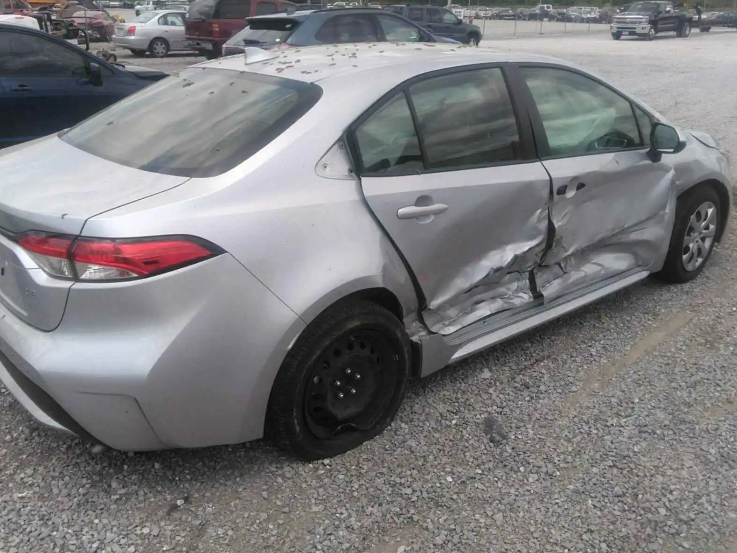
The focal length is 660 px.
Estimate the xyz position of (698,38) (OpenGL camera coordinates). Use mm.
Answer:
(17531, 12648, -35488)

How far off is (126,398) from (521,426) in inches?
68.8

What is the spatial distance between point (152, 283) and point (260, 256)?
384 mm

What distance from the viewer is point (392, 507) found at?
100 inches

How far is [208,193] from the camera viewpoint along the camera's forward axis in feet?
7.59

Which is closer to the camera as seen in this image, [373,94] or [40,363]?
[40,363]

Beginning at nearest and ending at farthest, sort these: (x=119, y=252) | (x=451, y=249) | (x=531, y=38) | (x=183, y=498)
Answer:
(x=119, y=252)
(x=183, y=498)
(x=451, y=249)
(x=531, y=38)

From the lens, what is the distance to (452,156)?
3042 mm

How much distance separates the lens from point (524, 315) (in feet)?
11.3

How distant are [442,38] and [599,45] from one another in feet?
45.0

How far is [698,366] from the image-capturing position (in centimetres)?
358

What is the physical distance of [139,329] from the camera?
219cm

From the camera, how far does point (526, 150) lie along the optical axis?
333 cm

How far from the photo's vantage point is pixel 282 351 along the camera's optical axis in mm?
2421

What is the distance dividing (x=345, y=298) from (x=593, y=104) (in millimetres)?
2105

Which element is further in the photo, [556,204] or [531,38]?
[531,38]

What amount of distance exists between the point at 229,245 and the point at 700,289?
3.57 meters

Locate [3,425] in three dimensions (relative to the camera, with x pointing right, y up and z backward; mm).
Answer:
(-1624, -661, -2906)

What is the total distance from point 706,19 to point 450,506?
4938 cm

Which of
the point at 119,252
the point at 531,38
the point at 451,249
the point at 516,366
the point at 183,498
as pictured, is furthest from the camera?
the point at 531,38

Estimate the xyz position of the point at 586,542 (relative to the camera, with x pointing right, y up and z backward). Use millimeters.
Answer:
(781, -957, -2408)

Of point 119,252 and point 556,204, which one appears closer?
point 119,252

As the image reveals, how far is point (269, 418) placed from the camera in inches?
101
